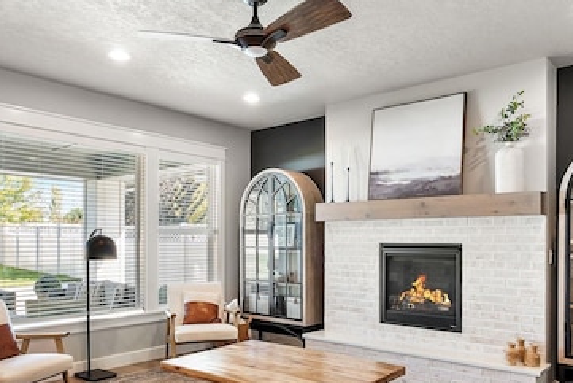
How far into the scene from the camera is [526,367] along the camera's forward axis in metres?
3.49

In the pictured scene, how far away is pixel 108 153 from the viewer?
5032 mm

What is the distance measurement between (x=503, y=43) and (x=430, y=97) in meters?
0.91

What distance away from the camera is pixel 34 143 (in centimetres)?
452

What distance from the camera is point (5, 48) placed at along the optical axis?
12.5ft

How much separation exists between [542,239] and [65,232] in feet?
13.7

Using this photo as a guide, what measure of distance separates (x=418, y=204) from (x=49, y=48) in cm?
314

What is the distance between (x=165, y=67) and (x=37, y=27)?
3.26ft

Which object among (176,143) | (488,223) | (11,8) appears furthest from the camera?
(176,143)

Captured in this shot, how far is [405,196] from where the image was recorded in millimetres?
4426

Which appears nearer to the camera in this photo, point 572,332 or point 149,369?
point 572,332

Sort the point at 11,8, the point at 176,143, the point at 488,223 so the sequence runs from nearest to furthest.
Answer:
the point at 11,8 < the point at 488,223 < the point at 176,143

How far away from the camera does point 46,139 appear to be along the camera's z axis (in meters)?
4.54

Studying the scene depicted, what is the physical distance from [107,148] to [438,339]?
3640mm

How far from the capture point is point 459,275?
13.4 ft

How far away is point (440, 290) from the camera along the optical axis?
4211 millimetres

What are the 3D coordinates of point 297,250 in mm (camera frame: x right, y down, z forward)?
(124, 647, 5205)

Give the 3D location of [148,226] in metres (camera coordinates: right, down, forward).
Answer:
(-1.45, 0.39, 5.19)

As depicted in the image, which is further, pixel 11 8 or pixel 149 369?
pixel 149 369

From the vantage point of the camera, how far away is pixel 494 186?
13.2ft

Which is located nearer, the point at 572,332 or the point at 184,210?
the point at 572,332

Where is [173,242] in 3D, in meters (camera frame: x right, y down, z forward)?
(-1.27, 0.59, 5.51)

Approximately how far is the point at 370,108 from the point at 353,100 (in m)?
0.23
